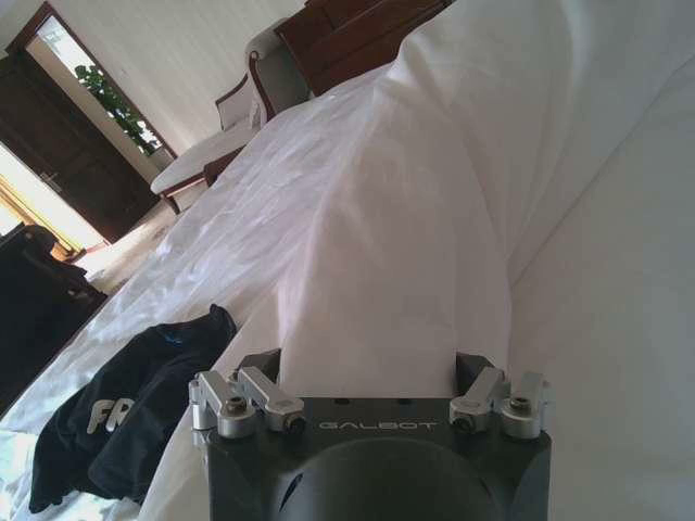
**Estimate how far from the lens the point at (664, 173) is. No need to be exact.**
roughly 14 inches

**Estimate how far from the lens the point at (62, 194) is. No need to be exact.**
roughly 170 inches

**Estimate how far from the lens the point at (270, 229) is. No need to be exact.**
roughly 35 inches

